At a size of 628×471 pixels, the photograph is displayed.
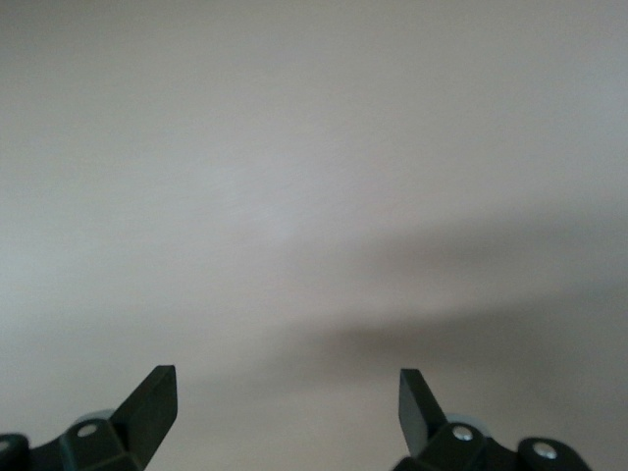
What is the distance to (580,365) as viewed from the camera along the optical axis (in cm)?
23.7

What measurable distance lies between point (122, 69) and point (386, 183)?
0.206 metres

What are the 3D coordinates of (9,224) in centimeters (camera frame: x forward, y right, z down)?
(29.5, -24.1, -1.0)

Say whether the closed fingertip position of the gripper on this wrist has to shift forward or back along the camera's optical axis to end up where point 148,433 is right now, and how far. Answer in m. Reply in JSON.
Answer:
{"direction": "back", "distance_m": 0.039}

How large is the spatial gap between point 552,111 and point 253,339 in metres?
0.244

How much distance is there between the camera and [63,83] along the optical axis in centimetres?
27.9

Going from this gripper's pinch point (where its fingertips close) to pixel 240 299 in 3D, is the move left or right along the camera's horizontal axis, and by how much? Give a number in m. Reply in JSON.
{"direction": "left", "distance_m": 0.043}

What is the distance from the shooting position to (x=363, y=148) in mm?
249

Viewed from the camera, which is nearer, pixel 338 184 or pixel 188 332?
pixel 338 184

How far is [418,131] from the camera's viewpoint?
0.243 m

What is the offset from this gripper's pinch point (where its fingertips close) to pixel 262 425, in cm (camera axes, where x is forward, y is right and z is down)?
(10.9, -2.8, 7.7)

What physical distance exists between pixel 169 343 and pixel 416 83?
25.0 cm

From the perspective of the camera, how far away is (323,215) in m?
0.256

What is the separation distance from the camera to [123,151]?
0.903 feet

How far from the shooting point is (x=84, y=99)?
0.277m

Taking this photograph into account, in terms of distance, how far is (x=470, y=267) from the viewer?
9.59 inches

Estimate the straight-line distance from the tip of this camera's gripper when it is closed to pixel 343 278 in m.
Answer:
0.103

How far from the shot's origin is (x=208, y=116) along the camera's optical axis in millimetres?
263

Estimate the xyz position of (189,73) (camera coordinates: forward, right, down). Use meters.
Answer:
(0.263, -0.088, -0.114)

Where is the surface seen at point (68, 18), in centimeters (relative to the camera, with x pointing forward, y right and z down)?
(27.5, -18.1, -16.0)

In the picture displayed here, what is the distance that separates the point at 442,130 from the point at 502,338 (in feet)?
0.457

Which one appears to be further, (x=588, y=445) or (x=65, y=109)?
(x=65, y=109)

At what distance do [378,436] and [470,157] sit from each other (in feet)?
0.645

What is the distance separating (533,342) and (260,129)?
0.227 m

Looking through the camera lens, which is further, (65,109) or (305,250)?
(65,109)
